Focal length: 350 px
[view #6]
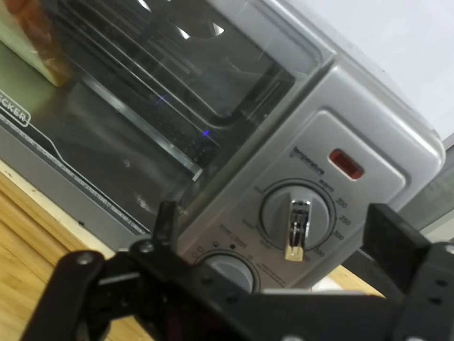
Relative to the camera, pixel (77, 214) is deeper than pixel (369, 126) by 3.9 cm.
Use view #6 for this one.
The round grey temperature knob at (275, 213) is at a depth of 19.3 cm.
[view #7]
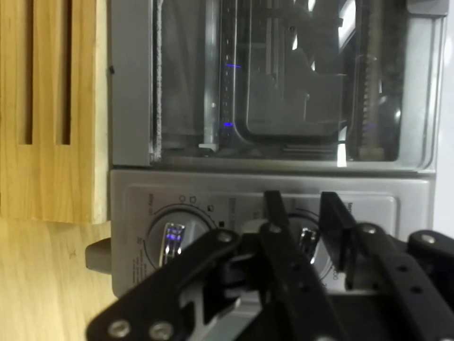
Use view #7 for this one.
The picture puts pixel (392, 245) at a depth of 11.3 cm.
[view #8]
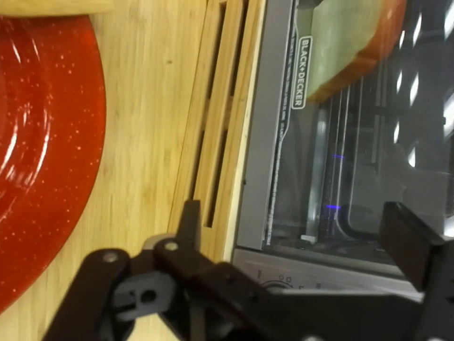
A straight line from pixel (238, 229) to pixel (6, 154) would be 16.5 cm long.
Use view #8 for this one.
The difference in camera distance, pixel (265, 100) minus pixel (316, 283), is 4.6 cm.
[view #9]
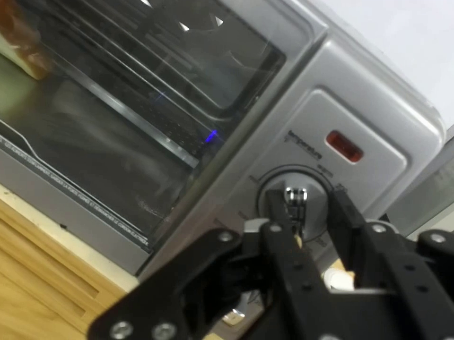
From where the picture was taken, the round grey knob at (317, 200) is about 17.0 cm away.
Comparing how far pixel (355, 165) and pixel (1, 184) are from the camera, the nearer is pixel (355, 165).
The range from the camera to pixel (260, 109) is 17.0 cm.
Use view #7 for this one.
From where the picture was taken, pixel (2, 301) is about 21.3 cm away.
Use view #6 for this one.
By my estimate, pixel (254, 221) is 19.8 cm from the camera.
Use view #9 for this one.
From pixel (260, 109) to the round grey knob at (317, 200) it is 5.3 cm.
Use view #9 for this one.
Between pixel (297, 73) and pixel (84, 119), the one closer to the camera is pixel (297, 73).
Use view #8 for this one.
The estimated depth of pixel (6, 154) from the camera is 19.2 cm.
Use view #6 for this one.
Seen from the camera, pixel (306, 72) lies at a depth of 18.2 cm.
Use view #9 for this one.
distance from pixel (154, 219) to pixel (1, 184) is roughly 9.0 cm
